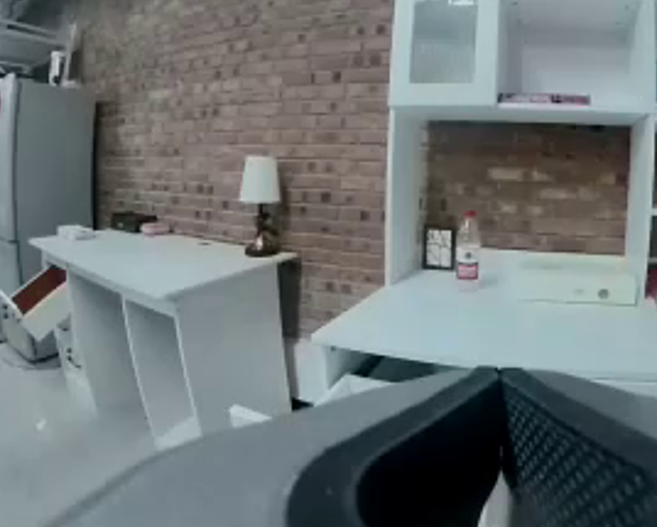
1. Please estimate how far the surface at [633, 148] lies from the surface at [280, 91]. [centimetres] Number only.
137.4
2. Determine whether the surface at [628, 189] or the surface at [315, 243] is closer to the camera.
surface at [628, 189]
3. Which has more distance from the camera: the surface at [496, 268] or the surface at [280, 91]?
surface at [280, 91]
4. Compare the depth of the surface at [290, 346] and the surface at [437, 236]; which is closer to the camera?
surface at [437, 236]
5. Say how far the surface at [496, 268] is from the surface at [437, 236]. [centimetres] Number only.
22.4
